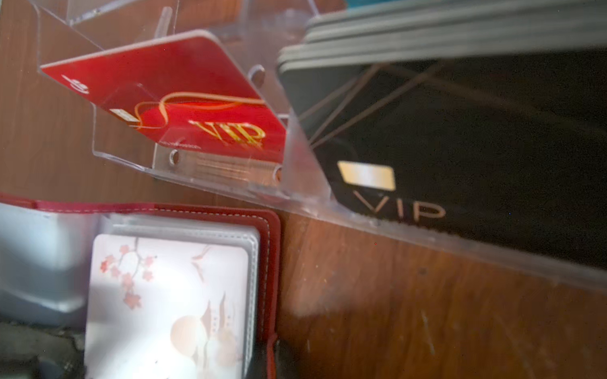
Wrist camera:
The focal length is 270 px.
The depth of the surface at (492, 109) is 3.7 cm.
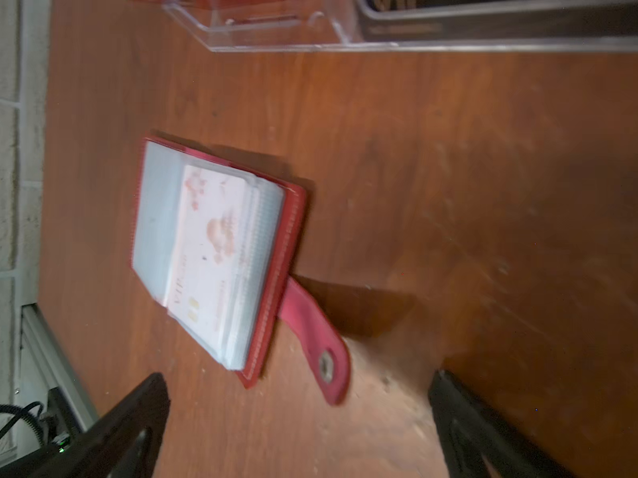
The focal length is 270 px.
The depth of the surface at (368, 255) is 11.4 cm.
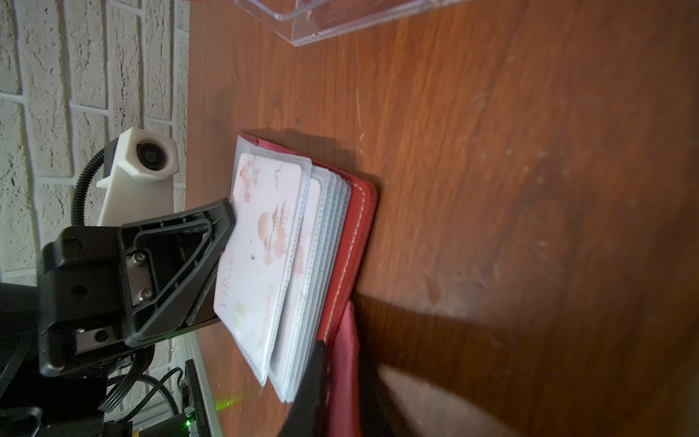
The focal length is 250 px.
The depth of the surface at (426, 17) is 7.1 cm.
